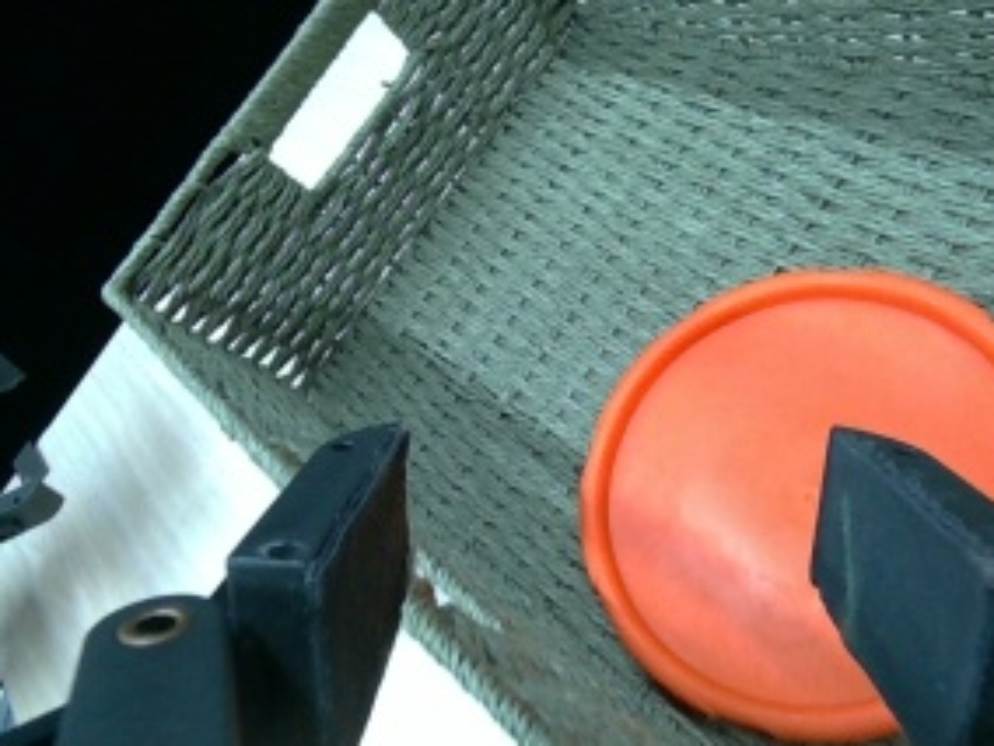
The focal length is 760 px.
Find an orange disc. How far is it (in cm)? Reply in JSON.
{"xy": [820, 351], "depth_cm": 25.3}
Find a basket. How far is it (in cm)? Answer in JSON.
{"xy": [614, 155], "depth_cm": 35.8}
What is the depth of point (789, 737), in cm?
21.8
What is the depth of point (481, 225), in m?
0.385
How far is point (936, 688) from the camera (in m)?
0.076
